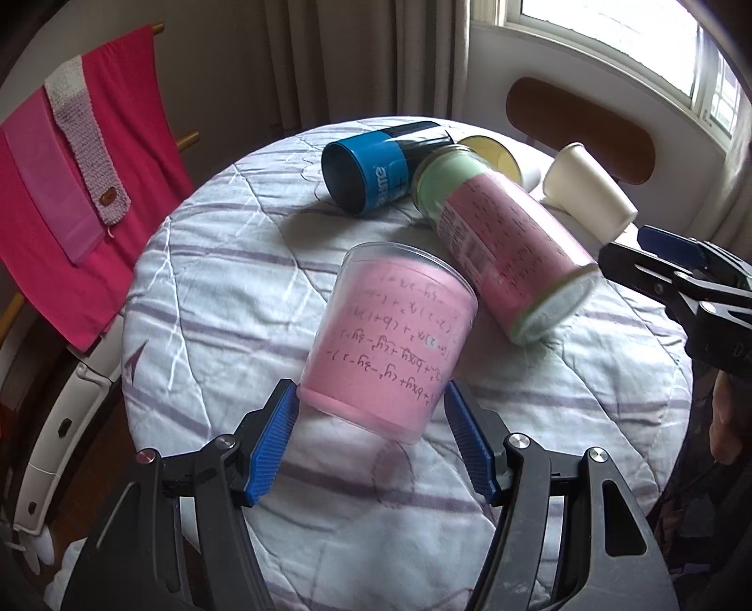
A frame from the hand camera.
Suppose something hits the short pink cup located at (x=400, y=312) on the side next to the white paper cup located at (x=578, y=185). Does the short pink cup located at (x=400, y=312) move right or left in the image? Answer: left
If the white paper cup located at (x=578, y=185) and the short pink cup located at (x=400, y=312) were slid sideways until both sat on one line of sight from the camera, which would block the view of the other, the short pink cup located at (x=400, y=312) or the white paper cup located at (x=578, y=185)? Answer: the short pink cup
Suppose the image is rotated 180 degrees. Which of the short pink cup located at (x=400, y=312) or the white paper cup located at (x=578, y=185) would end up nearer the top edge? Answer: the short pink cup
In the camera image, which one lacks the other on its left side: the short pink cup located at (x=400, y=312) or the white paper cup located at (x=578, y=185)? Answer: the short pink cup
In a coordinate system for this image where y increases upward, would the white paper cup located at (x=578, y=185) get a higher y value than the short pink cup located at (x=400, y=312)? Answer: yes
